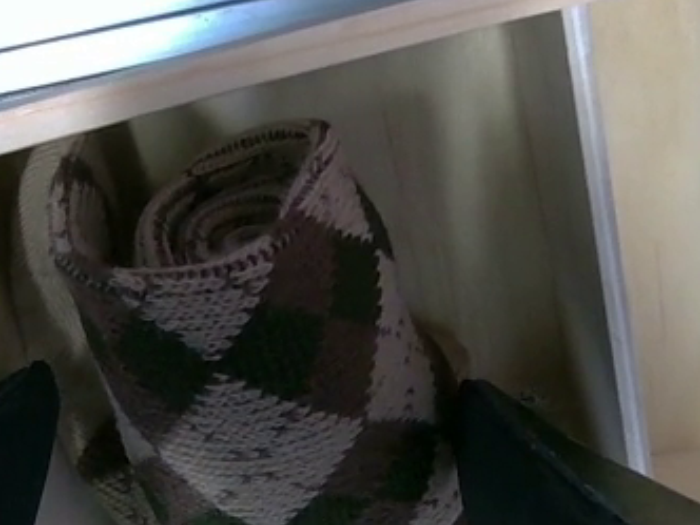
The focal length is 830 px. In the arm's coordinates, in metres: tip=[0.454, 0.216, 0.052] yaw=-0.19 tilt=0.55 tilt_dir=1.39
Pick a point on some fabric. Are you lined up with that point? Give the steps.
Fabric: pixel (273, 456)
Spot straight below the gripper: (253, 392)
Error right in the image: about 0.005 m
Error up in the image: about 0.002 m
Image right, in the arm's axes = (cos(yaw), sin(yaw)) = (cos(-0.19), sin(-0.19)) = (0.982, -0.189)
Image up, in the arm's axes = (-sin(yaw), cos(yaw)) = (0.189, 0.982)
Move = error right * image right + error up * image up = 0.005 * (0.982, -0.189) + 0.002 * (0.189, 0.982) = (0.005, 0.001) m
Goal = tip + move = (0.454, 0.216) + (0.005, 0.001) = (0.459, 0.217) m
Length of the move = sqrt(0.005^2 + 0.001^2) = 0.005 m
Lined up (within 0.02 m)? 0.005 < 0.02, so yes
